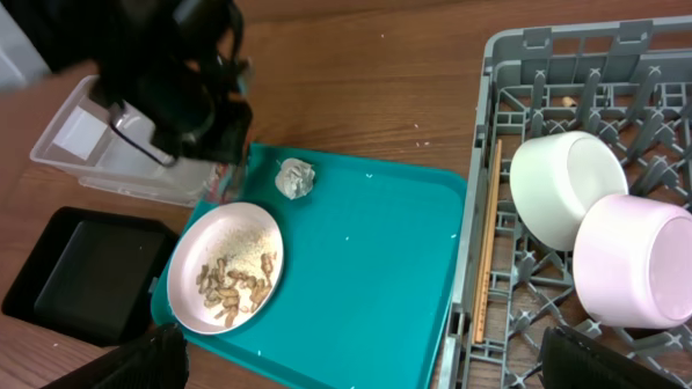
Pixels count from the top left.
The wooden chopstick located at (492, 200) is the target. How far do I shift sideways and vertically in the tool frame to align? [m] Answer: 0.147 metres right / 0.105 metres down
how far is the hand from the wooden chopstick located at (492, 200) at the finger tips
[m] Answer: 0.378 metres
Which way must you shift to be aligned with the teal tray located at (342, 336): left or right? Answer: left
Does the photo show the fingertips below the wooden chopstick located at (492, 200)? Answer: yes
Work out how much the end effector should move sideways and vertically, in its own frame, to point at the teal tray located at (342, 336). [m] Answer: 0.028 metres left / 0.254 metres down
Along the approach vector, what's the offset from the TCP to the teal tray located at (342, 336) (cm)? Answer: 27.0 centimetres
